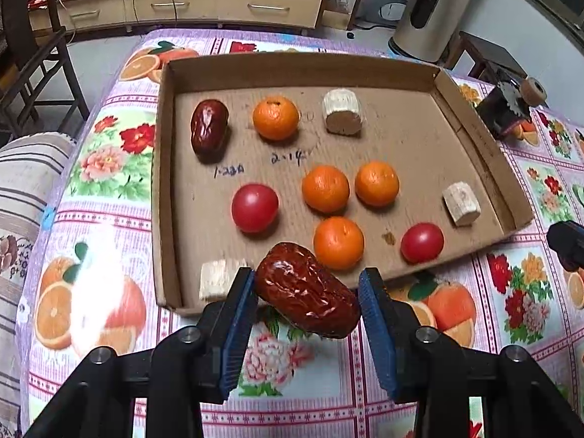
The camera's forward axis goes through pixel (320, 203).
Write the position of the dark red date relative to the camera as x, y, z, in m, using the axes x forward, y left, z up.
(0.102, 0.000, -0.035)
